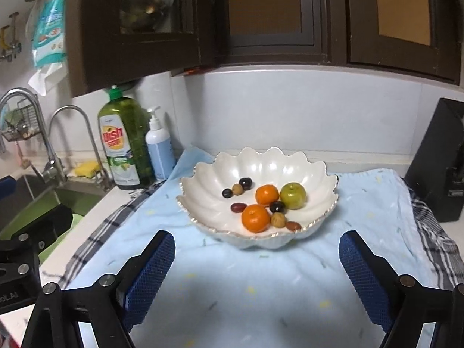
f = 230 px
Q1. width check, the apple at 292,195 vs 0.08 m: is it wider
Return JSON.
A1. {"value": false}

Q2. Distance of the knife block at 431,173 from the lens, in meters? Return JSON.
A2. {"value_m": 0.364}

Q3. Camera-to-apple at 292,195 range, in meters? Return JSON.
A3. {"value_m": 0.401}

